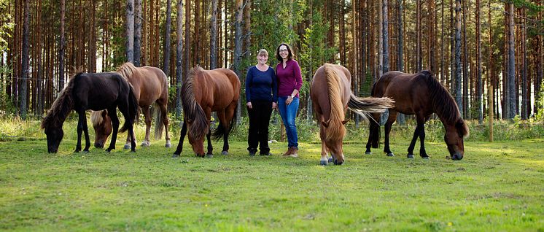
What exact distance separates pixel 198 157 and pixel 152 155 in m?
1.25

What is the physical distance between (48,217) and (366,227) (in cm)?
259

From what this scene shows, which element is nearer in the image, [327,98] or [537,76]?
[327,98]

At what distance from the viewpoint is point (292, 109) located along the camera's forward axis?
10516 millimetres

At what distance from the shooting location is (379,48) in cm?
2358

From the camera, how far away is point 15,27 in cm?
3291

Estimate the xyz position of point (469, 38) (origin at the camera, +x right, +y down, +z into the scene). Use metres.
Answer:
(16.18, -6.35, 44.47)

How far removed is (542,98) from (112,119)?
15.9 meters

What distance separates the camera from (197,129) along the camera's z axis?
9.15m

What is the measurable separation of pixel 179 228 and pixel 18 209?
166 cm

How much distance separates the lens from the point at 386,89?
11.7 m

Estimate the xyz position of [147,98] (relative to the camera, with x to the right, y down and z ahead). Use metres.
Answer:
(-2.91, -0.42, 12.73)

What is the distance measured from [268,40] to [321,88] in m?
11.0

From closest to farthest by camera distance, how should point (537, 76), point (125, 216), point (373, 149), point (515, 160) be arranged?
point (125, 216), point (515, 160), point (373, 149), point (537, 76)

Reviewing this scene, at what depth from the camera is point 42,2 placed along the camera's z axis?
120 feet

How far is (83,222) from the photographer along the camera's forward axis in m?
4.35

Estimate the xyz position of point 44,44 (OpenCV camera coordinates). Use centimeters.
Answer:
(-1647, -521, 3944)

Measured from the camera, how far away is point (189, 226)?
414 centimetres

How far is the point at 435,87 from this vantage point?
10.4m

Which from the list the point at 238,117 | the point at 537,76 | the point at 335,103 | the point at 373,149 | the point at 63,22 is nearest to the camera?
the point at 335,103

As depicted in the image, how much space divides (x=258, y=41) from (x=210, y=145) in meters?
11.2

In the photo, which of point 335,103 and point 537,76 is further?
point 537,76

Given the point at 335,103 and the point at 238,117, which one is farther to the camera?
the point at 238,117
